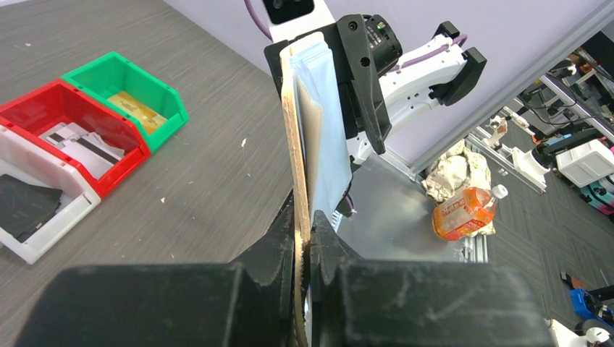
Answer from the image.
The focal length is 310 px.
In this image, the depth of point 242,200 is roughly 64 centimeters.
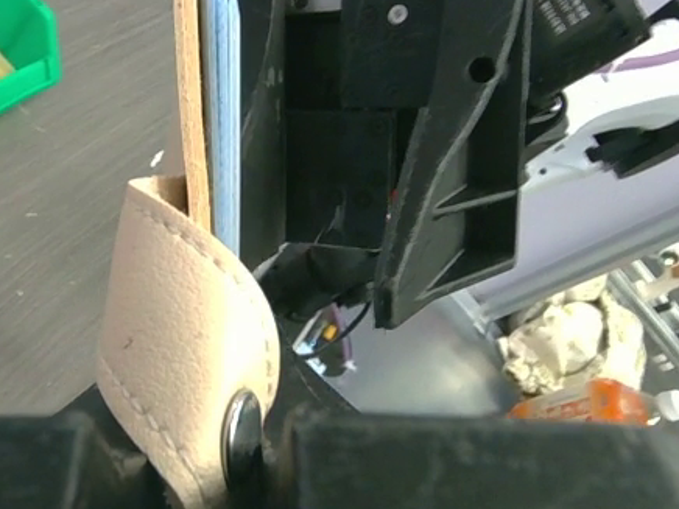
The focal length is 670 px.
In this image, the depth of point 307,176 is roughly 25 centimeters.
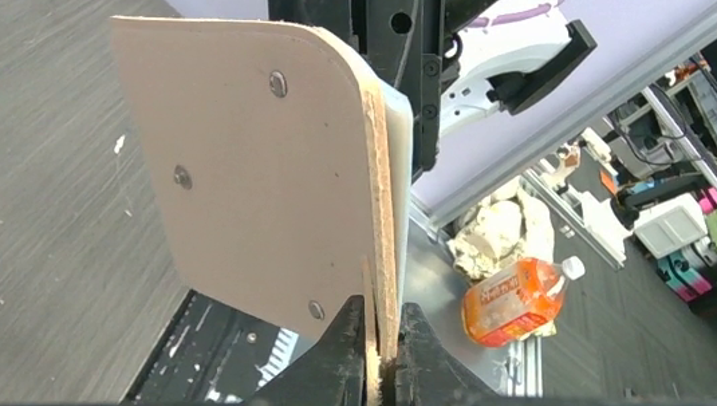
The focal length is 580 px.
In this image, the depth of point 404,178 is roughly 13 centimeters.
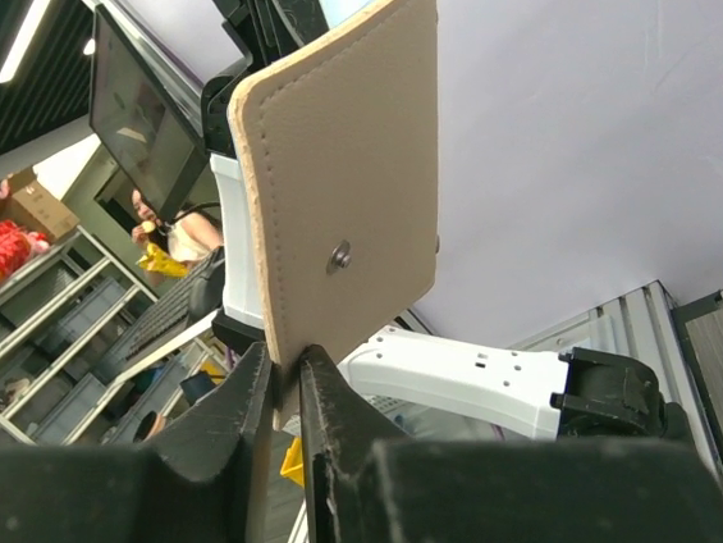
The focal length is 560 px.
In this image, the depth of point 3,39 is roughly 312 centimeters.
